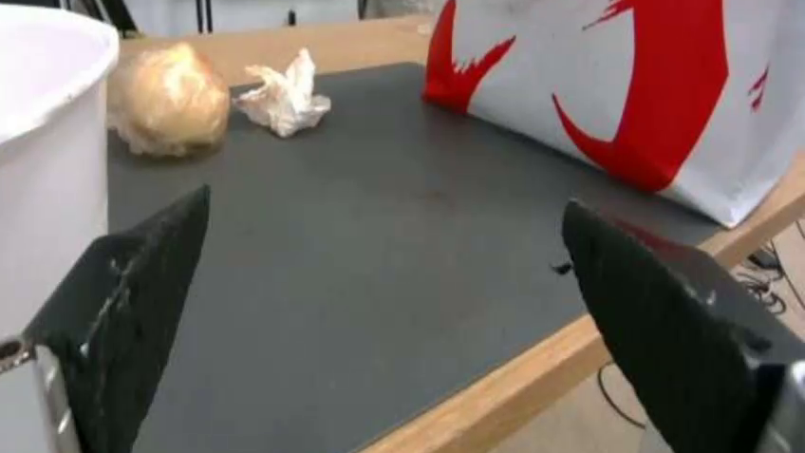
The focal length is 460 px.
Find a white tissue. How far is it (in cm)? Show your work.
Position in the image: (284, 105)
Edge pixels: (243, 112), (312, 83)
Size in the image = sqrt((312 - 243)**2 + (112 - 83)**2) = 75 px
Physical size ~ 6.8 cm
Depth = focal length * physical size / size in the image = 460 * 6.8 / 75 = 41.7 cm
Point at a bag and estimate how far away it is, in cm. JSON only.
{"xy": [620, 25], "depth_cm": 31.9}
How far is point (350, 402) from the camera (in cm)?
19.5
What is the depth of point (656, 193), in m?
0.353
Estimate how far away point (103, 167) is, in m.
0.221
